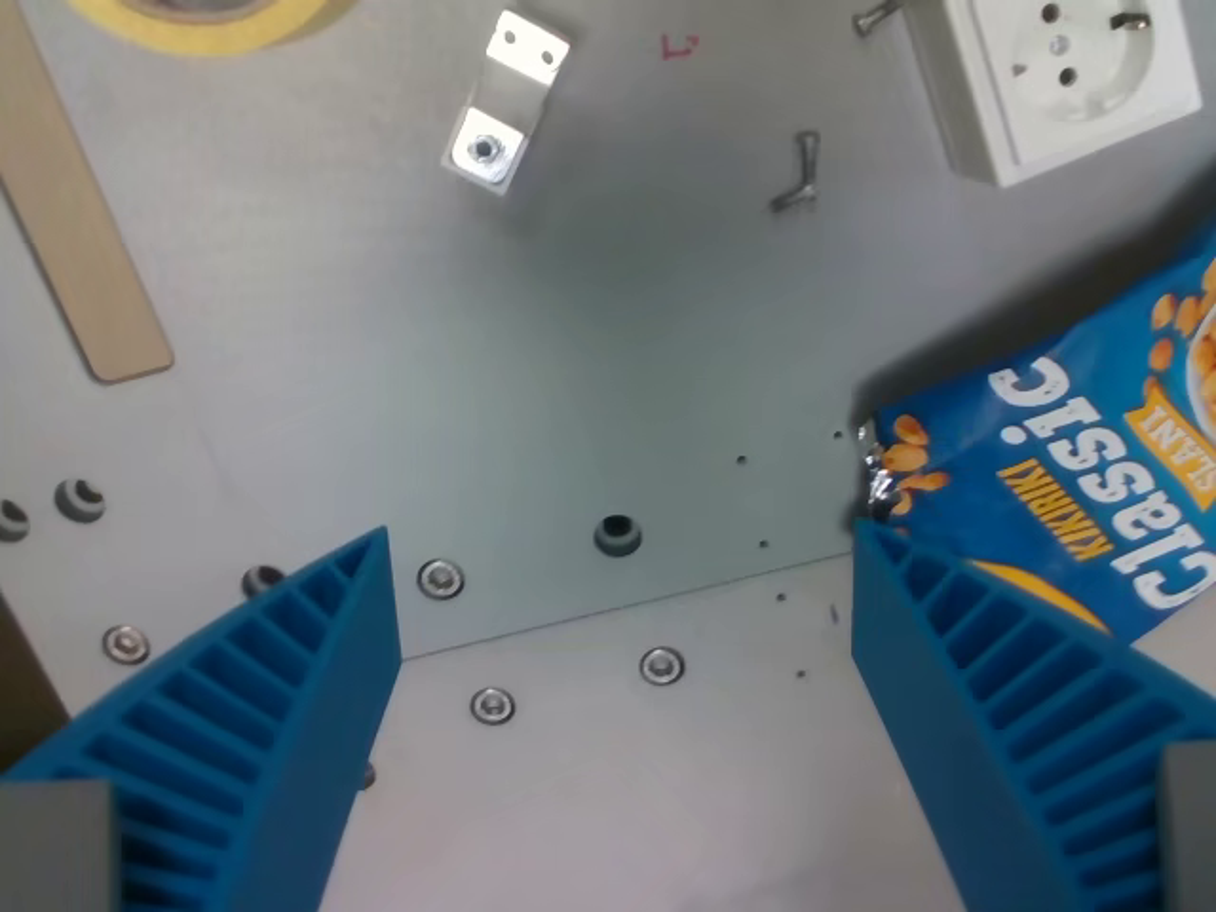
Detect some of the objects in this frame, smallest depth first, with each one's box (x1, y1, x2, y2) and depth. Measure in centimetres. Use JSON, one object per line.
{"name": "white power socket", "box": [904, 0, 1203, 186], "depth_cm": 33.3}
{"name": "metal bracket", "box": [443, 11, 570, 196], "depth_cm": 34.4}
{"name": "metal screw", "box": [469, 135, 504, 165], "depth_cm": 36.1}
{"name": "metal screw", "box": [770, 131, 821, 213], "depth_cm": 38.0}
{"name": "wooden strip", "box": [0, 0, 173, 384], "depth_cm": 38.5}
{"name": "blue peanut snack bag", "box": [868, 236, 1216, 642], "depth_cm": 38.5}
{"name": "metal screw", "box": [418, 559, 466, 600], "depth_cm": 44.6}
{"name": "metal screw", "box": [103, 625, 150, 665], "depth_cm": 45.6}
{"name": "metal screw", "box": [638, 646, 686, 686], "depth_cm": 46.1}
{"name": "metal screw", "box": [469, 688, 515, 726], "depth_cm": 46.7}

